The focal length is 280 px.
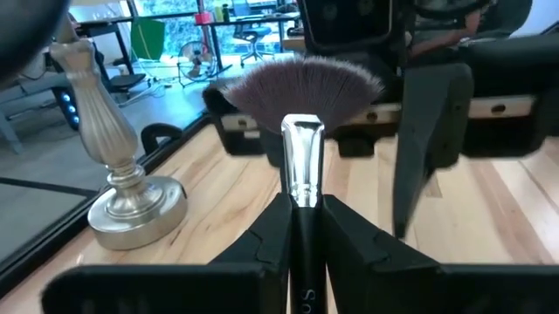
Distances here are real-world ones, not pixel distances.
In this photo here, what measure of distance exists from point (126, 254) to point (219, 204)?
13.7 centimetres

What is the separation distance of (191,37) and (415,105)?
484.4cm

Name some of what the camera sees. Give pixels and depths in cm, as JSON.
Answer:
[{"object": "fan brush", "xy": [302, 92], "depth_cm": 11.6}]

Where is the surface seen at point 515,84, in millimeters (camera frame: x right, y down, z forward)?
(108, -35, 129)

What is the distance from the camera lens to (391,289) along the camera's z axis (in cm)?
5.1

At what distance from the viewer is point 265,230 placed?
75mm

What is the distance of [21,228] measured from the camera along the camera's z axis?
5.969 ft

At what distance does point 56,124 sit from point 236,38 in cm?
269.3

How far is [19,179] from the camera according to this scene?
2364 mm

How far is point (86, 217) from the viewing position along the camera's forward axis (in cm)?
41.0

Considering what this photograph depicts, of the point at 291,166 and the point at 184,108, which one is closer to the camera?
the point at 291,166

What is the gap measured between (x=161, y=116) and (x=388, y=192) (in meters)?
3.311

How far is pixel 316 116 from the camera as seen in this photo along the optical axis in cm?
12.0

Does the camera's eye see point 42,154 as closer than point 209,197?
No

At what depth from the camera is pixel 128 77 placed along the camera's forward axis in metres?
4.320

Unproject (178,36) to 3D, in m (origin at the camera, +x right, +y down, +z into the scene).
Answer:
(-1.588, -1.918, 4.348)

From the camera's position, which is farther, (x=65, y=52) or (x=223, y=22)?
(x=223, y=22)

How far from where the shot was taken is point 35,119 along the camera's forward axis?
3.629 meters
